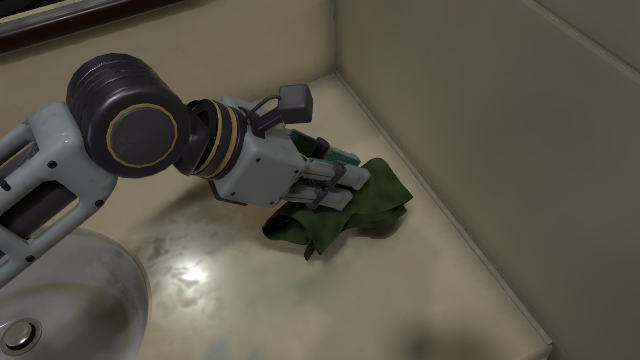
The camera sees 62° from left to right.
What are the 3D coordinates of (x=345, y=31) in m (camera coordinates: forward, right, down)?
(0.745, 0.036, -0.209)

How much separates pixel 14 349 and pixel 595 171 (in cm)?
78.0

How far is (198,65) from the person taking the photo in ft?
2.393

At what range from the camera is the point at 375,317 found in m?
0.563

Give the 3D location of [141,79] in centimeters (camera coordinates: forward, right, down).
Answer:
(35.9, -12.1, -6.8)

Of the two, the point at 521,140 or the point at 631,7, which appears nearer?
the point at 631,7

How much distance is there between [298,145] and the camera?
514mm

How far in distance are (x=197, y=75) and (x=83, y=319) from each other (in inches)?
14.96

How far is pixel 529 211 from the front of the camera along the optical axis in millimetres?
481

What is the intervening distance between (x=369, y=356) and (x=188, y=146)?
0.945 feet

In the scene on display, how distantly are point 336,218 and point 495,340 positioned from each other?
202mm

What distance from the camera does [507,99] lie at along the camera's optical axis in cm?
45.1

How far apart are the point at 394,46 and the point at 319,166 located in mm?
214

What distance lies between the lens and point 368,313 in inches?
22.29

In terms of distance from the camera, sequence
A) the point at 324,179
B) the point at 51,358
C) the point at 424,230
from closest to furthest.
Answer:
the point at 324,179
the point at 424,230
the point at 51,358

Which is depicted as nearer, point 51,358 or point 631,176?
point 631,176

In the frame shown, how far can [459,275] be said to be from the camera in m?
0.587

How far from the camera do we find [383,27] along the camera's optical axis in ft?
2.053

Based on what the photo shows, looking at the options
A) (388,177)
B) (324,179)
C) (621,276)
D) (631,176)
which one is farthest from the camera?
(388,177)

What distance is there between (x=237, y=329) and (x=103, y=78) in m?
0.313

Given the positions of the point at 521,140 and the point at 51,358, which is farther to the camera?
the point at 51,358

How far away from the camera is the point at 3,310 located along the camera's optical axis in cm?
76.1

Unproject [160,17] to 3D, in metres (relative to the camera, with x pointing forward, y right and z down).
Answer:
(0.658, -0.198, -0.202)
